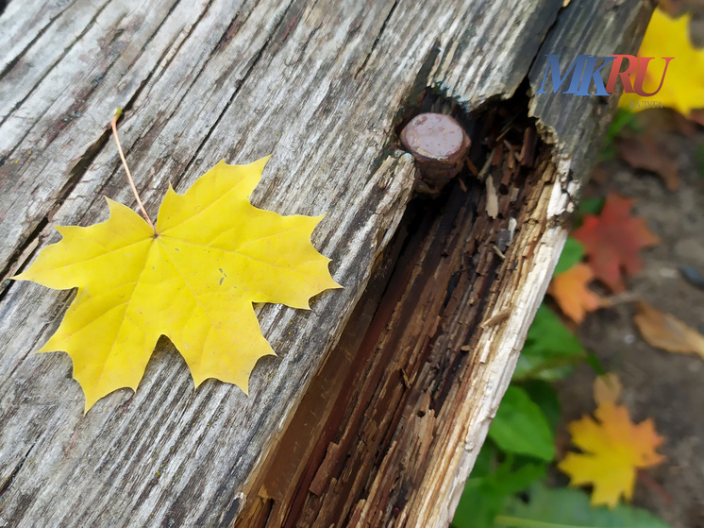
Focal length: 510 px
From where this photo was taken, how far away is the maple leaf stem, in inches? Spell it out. seven inches
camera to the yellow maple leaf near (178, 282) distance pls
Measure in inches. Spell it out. six inches
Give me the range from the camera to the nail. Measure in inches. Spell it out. seven inches
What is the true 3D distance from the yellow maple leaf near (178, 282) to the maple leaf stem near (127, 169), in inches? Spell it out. two inches
